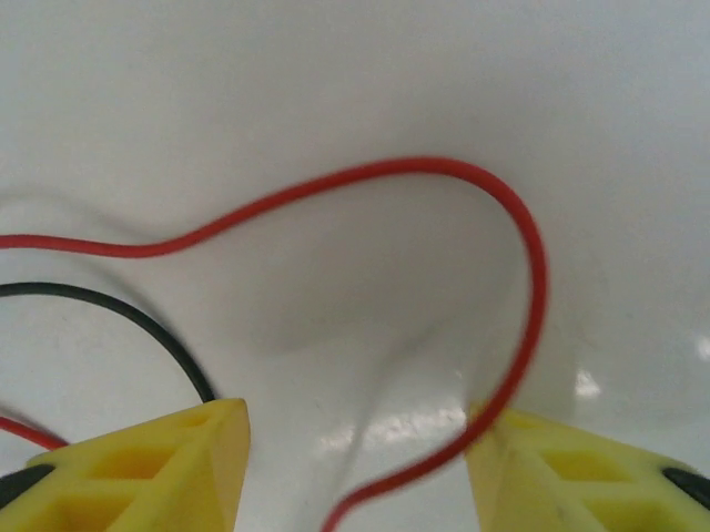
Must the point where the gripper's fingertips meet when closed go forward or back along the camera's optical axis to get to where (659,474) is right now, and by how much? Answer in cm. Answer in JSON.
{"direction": "back", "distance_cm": 3.2}

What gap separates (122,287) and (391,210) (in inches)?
2.84

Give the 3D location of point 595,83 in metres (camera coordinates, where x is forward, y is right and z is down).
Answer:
(0.076, 0.043, -0.032)

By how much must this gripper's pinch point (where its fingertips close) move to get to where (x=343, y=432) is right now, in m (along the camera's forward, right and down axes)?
(0.014, -0.004, 0.008)

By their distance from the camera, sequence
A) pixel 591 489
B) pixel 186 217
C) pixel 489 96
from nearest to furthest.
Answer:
pixel 591 489 → pixel 489 96 → pixel 186 217

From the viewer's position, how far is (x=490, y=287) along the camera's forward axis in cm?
9.0

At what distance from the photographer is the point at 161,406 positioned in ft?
0.392

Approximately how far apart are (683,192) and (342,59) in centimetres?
6.7

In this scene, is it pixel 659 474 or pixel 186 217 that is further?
pixel 186 217

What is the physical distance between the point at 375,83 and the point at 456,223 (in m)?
0.032

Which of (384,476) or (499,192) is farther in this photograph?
(384,476)

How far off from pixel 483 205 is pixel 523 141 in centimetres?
1.4

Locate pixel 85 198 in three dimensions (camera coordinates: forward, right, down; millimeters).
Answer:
(106, -66, -17)

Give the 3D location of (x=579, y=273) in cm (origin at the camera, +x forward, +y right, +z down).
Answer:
(8.5, 4.5, 0.1)

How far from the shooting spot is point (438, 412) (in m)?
0.101

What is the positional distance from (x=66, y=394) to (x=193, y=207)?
7.4cm

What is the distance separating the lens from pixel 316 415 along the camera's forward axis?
10.9cm

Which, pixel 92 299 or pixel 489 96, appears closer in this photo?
pixel 489 96

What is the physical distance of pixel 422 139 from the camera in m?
0.085

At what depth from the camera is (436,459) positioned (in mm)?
103

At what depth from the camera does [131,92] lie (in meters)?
0.096

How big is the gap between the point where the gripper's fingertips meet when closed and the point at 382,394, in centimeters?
1.1

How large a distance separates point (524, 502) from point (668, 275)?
0.051 meters

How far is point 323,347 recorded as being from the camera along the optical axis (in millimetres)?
103

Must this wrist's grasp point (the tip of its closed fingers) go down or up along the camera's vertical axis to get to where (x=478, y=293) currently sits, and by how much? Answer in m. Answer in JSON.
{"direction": "up", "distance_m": 0.028}

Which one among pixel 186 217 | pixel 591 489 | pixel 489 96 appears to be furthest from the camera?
pixel 186 217

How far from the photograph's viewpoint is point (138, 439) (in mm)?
72
